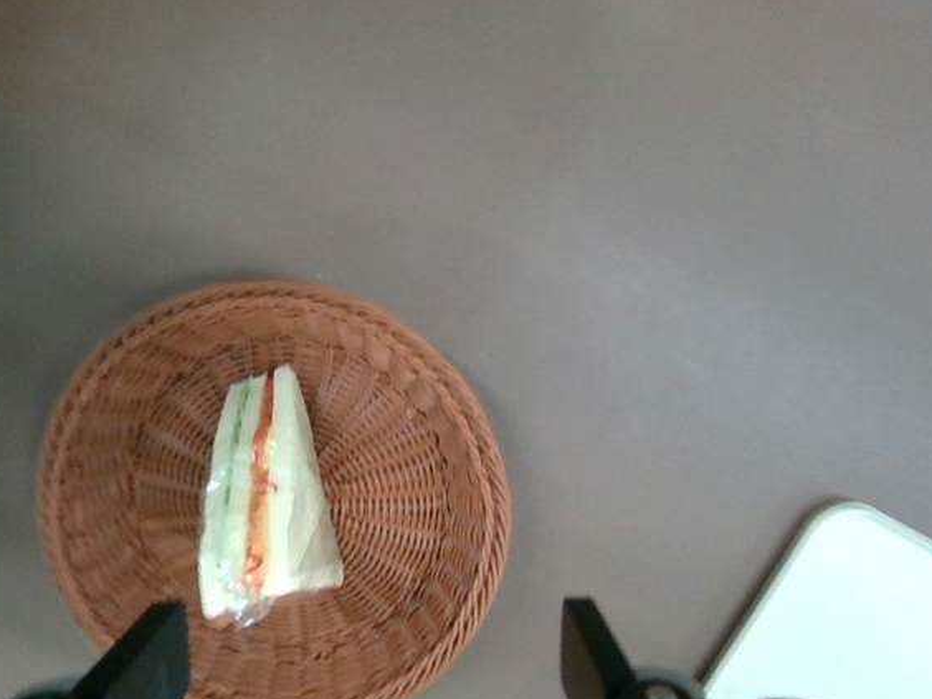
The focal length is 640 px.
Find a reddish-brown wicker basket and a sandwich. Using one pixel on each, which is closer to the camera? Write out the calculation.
Reddish-brown wicker basket: at (422, 491), depth ≈ 43.7 cm
Sandwich: at (263, 498), depth ≈ 35.1 cm
Depths: 35.1 < 43.7
Closer: sandwich
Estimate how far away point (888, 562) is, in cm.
46.1
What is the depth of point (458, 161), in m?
0.418
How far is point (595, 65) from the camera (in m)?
0.410
